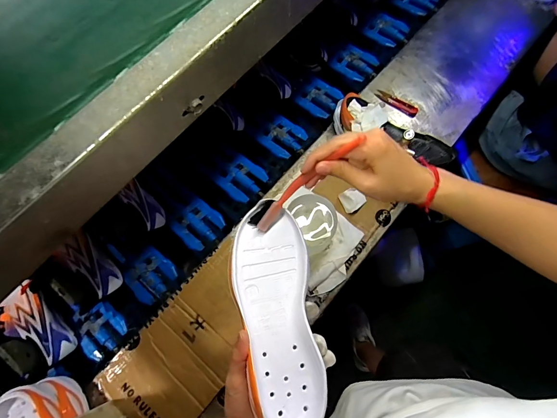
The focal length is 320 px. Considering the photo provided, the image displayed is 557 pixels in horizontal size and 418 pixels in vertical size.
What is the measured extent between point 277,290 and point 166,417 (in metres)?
0.358

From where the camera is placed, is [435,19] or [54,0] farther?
[435,19]

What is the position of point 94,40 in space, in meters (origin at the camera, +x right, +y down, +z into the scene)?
(-0.186, -0.170, 0.325)

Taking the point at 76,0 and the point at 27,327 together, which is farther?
the point at 27,327

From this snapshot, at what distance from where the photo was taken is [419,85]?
75.6cm

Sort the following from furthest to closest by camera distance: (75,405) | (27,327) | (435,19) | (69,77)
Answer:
(435,19) → (27,327) → (75,405) → (69,77)

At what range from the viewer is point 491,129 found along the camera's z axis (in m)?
0.879

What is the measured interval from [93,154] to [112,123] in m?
0.033

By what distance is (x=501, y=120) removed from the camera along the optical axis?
0.859m

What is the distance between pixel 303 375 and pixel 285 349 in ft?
0.104

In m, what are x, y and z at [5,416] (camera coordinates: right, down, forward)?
(-0.406, 0.309, 0.477)

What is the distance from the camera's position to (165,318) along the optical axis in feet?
1.931

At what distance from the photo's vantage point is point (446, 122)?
2.367 feet

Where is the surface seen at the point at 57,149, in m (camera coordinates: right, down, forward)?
(-0.194, -0.052, 0.282)

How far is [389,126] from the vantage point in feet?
2.121

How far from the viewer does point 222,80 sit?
0.375 m

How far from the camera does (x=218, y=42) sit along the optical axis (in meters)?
0.327

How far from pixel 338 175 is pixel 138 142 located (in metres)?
0.211

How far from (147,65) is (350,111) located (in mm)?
456

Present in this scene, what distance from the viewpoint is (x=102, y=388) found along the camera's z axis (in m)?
0.558

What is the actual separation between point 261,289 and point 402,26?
0.807 m

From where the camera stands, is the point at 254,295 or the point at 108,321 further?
the point at 108,321

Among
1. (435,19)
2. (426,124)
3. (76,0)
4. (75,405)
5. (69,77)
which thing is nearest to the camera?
(69,77)
